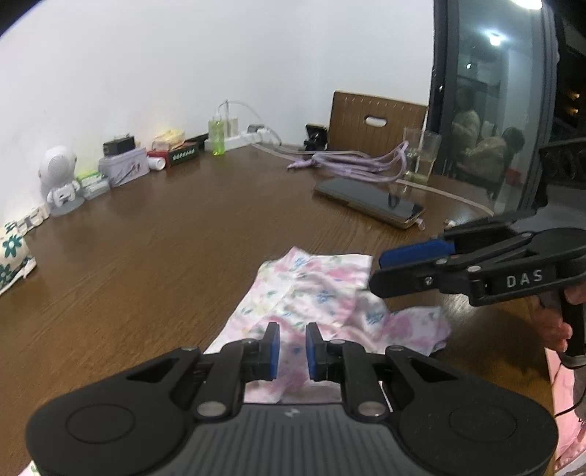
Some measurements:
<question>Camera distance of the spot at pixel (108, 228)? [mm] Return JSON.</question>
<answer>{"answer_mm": 324}</answer>
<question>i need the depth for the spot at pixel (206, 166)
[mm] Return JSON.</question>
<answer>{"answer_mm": 550}</answer>
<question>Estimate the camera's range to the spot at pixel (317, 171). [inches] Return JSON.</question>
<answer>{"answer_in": 20.2}</answer>
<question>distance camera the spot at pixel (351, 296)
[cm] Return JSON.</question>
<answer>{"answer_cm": 18.5}</answer>
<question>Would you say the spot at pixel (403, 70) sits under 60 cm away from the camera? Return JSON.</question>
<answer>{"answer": false}</answer>
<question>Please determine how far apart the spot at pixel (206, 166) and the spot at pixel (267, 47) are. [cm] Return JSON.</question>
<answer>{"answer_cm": 63.7}</answer>
